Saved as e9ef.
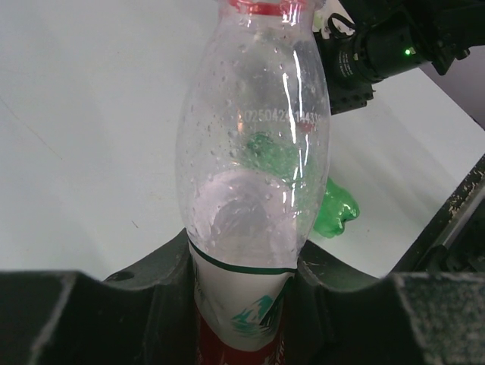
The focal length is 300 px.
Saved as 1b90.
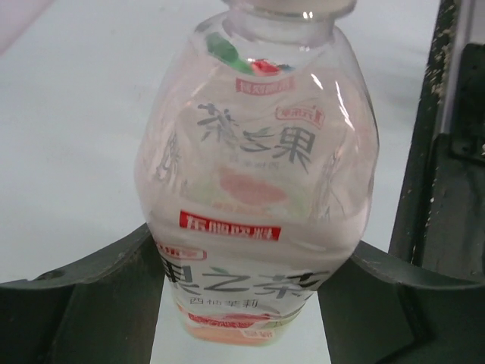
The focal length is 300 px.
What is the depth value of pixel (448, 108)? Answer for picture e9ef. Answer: 57.2 cm.
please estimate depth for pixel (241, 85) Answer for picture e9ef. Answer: 7.5 cm.
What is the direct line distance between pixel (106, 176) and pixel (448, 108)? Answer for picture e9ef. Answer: 61.7 cm.
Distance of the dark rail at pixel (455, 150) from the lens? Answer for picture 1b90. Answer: 36.1 cm.
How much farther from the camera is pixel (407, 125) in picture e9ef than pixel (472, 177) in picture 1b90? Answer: 16.8 cm.
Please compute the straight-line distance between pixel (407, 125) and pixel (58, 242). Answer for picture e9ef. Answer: 54.6 cm.
